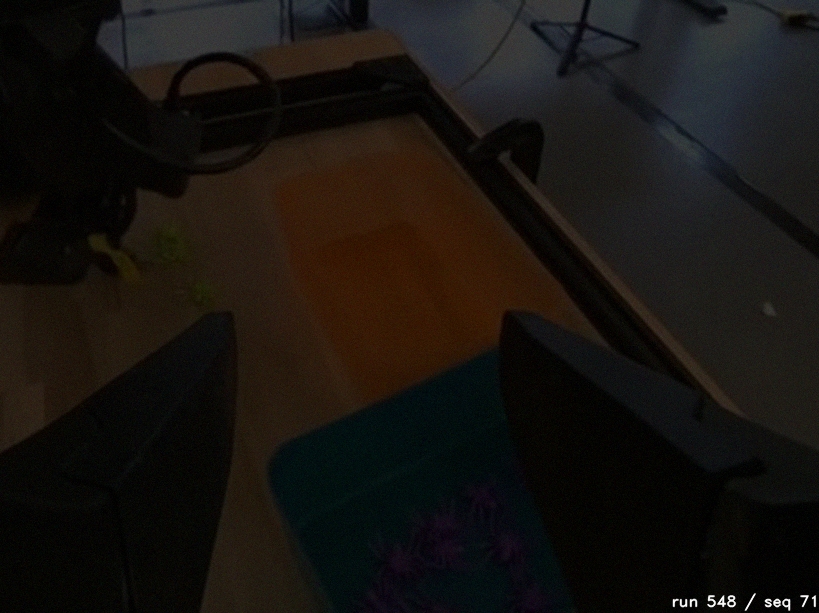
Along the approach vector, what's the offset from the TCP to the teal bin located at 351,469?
8.4 inches

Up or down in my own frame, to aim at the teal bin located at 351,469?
Down

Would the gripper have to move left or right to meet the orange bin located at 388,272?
Right

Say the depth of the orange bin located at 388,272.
20.8 inches

